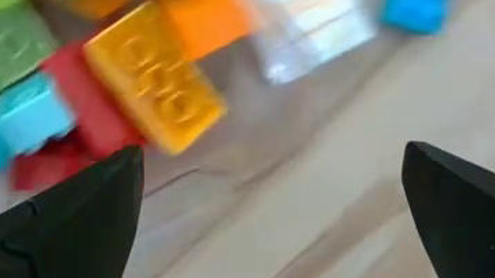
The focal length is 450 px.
Q: In the camera image, which side of the small yellow block located at column 167, row 94 is the hand on: right or left?
A: Right
Q: Is rightward gripper motion going to take it toward the light blue block located at column 32, row 117? Answer yes or no.
A: No
Q: If the robot picked up the orange block located at column 200, row 4, would it need to carry it left or right to reach the light blue block located at column 32, row 117?
A: Left
Q: Down or up in the picture: which way must the light blue block located at column 32, row 117 go to end up at the orange block located at column 200, row 4?
A: Up
Q: To bring the small yellow block located at column 167, row 94 over to the orange block located at column 200, row 4, does the robot need to move it down or up in the image?
A: Up
